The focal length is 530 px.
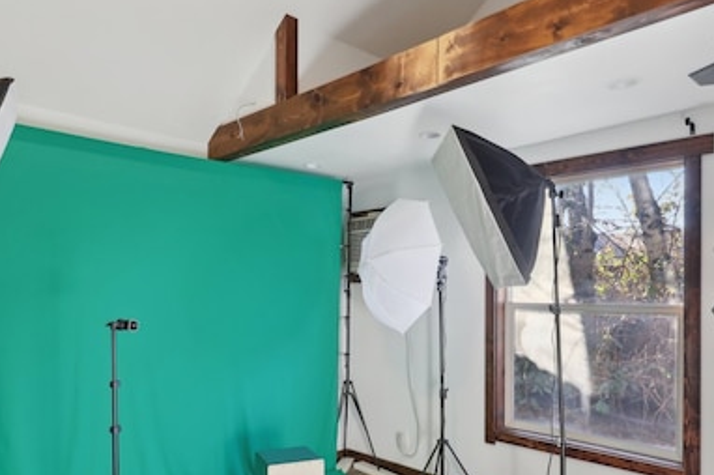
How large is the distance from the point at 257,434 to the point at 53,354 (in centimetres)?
143

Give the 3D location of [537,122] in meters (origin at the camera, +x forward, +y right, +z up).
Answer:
(3.00, 0.95, 0.60)

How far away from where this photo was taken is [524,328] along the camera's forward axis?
352cm

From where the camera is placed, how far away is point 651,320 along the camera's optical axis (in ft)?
9.92

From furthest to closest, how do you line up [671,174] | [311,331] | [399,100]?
[311,331], [671,174], [399,100]

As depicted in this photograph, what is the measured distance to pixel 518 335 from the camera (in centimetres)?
354

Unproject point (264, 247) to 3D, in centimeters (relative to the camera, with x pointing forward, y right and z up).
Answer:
(369, -65, -8)

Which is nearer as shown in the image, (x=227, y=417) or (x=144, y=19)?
(x=144, y=19)

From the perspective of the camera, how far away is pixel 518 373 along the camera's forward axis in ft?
11.6

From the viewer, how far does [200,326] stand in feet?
10.8

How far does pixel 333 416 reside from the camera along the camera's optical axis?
158 inches

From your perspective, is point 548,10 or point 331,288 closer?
point 548,10

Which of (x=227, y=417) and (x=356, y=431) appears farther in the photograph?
(x=356, y=431)

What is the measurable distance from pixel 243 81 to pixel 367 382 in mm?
2459

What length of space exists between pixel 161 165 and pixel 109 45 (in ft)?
2.24

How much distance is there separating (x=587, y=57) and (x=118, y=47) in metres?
2.25

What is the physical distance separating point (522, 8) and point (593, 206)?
62.1 inches

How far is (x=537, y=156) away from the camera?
350 centimetres

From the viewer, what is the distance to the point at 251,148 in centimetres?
335

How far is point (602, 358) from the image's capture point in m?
3.18

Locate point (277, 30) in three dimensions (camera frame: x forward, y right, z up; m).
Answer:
(3.23, -0.47, 1.18)

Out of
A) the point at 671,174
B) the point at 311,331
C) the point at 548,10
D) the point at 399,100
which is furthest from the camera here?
the point at 311,331

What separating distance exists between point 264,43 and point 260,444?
2.57 m
